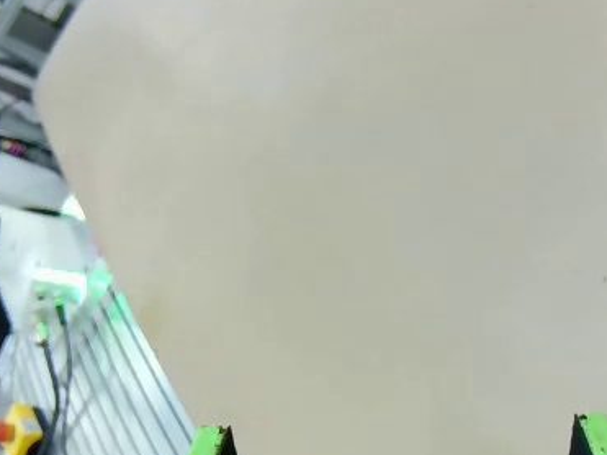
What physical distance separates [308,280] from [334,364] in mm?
64

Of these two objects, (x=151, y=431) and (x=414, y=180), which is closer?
(x=414, y=180)

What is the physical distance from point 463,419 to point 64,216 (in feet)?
2.66

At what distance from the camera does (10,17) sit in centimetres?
186.4

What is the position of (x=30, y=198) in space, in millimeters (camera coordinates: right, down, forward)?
(-1166, -140, 2354)

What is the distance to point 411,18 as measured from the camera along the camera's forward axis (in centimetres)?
41.7

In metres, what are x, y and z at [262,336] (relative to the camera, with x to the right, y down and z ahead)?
(-0.030, 0.078, 0.421)

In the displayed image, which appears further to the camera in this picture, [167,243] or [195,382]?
[167,243]

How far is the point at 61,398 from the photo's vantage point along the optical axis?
0.86 meters

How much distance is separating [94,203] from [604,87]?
533 mm

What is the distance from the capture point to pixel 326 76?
45.5 cm

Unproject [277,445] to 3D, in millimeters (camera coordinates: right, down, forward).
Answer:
(-20, 148, 386)

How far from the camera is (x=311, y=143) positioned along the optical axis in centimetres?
44.4

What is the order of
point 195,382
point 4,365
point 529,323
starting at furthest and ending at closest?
point 4,365
point 195,382
point 529,323

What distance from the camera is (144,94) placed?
25.02 inches

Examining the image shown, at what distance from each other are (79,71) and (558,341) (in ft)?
2.41

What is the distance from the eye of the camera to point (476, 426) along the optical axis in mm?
301

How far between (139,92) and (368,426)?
1.526 ft

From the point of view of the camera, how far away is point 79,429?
81.0cm

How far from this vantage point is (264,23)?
52.9cm

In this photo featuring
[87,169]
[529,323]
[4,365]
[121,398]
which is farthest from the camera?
[4,365]

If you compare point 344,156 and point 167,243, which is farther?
point 167,243

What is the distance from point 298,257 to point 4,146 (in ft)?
7.34
